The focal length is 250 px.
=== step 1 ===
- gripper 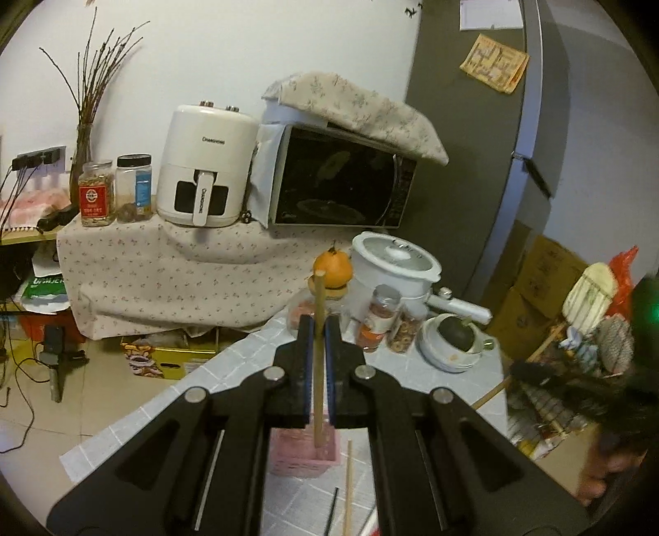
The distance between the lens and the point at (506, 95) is 53.9cm.
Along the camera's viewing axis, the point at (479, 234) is 73.4cm out.
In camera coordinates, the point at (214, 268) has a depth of 62.1cm.
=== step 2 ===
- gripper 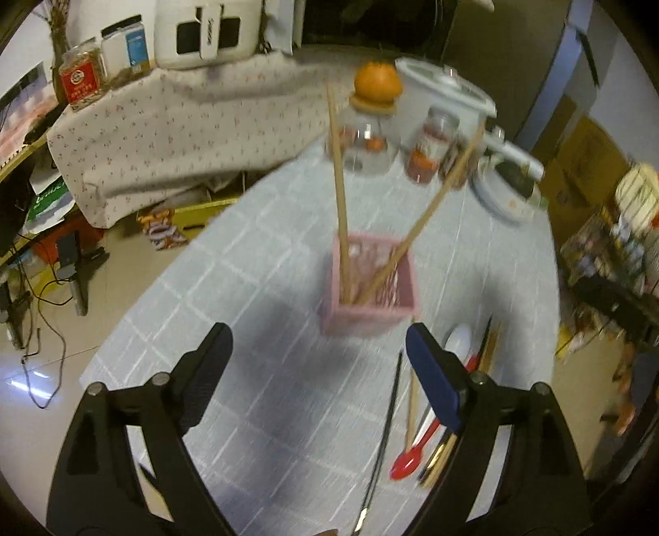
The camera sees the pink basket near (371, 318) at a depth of 21.2cm.
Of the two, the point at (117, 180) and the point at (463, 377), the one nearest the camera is the point at (463, 377).
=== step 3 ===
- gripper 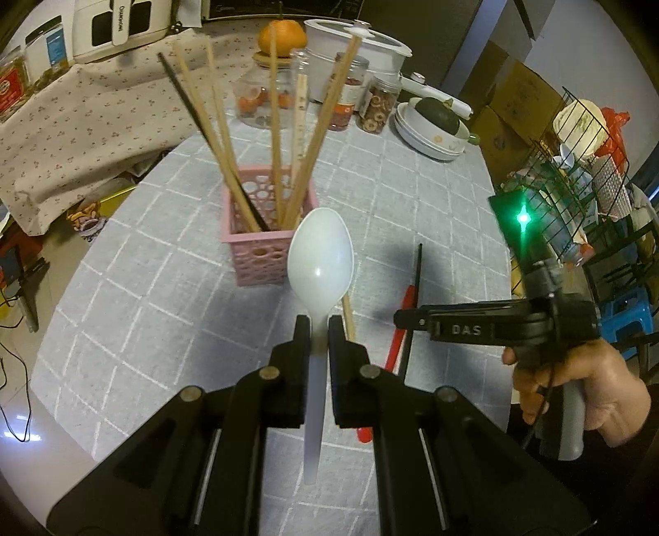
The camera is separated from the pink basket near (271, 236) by 17.8cm.
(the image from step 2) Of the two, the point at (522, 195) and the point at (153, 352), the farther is the point at (522, 195).
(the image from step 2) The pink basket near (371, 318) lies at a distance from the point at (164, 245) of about 58.1cm.
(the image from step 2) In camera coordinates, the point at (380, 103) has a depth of 34.1cm.
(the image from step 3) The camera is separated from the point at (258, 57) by 30.4cm.
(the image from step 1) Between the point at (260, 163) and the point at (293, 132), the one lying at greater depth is the point at (260, 163).
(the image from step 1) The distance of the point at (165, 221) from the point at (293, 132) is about 36.6cm.
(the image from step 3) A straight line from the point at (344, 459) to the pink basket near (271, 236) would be 22.0cm long.
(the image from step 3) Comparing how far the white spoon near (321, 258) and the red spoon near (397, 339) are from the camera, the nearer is the white spoon.
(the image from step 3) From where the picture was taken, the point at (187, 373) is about 20.1cm away.
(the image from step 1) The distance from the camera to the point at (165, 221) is 53.0cm.
